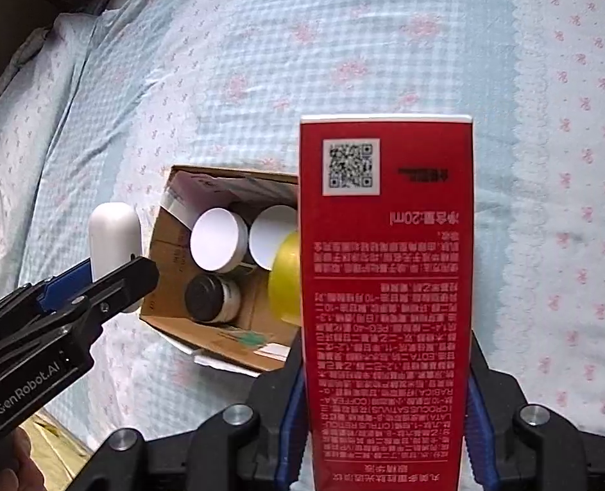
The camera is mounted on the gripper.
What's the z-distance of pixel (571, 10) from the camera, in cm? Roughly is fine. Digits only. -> 33
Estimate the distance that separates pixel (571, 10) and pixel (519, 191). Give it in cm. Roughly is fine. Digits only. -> 26
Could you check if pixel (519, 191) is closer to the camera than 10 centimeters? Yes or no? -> no
